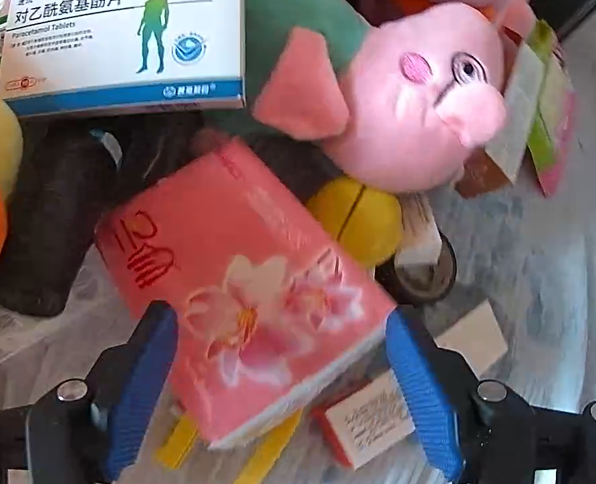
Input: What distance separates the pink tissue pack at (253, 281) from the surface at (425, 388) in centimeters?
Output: 8.3
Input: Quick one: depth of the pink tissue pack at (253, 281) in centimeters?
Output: 15.3
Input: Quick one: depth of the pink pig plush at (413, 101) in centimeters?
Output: 17.7
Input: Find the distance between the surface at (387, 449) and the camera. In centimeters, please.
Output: 21.6
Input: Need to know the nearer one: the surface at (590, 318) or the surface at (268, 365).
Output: surface at (268, 365)
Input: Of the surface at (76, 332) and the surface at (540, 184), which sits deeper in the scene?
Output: surface at (540, 184)
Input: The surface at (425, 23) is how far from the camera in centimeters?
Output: 18.3
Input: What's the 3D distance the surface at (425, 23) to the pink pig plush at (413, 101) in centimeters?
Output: 5.0
